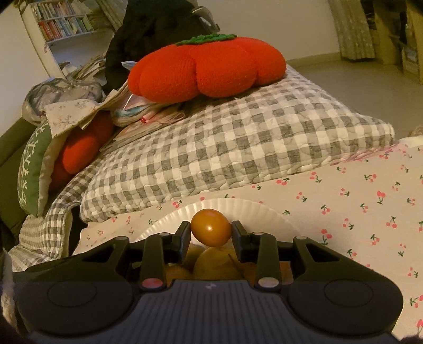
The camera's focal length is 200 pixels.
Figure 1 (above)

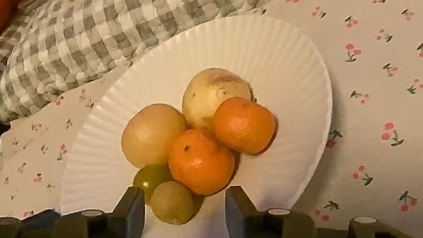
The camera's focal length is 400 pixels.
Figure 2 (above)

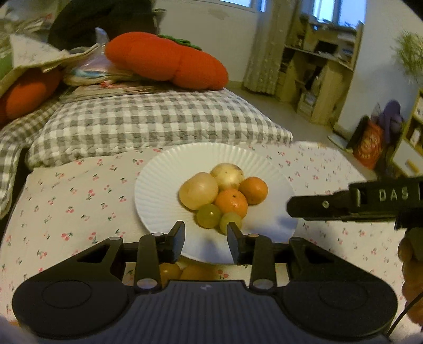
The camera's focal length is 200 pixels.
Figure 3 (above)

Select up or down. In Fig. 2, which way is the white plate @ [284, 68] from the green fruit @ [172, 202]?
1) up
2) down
1
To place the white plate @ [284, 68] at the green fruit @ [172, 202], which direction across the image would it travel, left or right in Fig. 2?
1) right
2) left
2
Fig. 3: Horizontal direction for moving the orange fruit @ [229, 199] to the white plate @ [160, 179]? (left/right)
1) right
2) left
2
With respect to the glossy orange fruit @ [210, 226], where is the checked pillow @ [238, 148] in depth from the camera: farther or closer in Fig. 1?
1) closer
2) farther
2
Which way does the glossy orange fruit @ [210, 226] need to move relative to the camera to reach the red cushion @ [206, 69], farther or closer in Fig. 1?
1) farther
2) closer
1
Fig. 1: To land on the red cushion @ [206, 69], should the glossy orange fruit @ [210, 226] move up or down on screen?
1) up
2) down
1
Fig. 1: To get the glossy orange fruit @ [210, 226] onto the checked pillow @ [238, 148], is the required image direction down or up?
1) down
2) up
2
